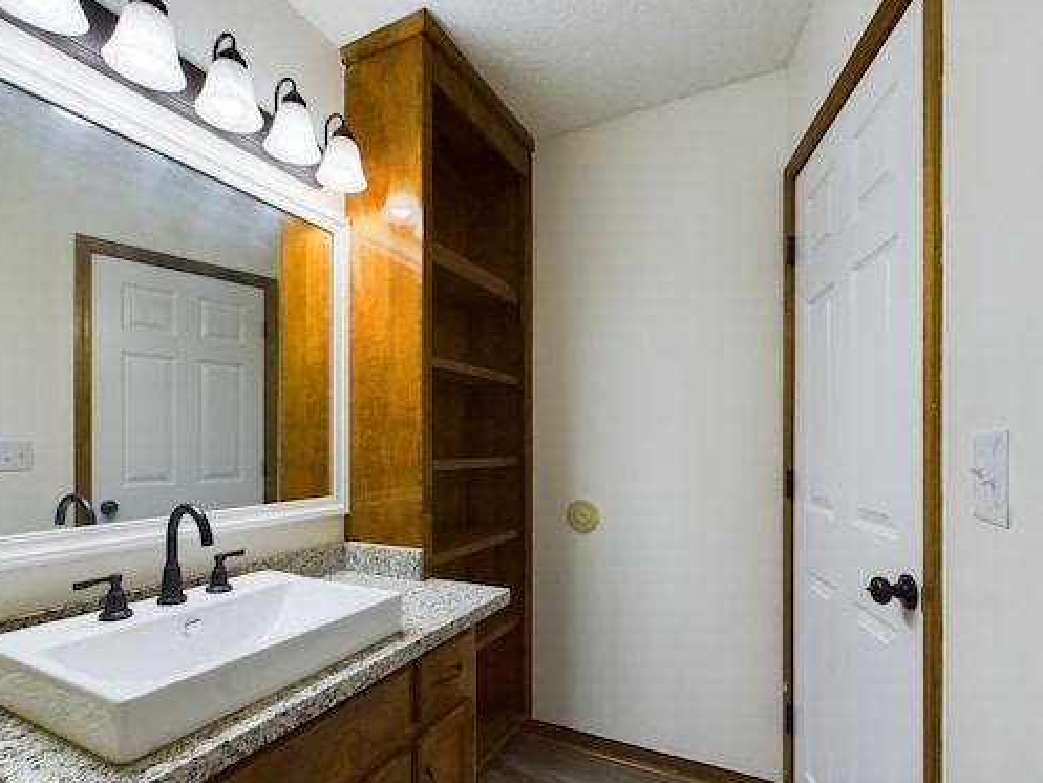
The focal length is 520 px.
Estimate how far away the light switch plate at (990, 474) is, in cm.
75.3
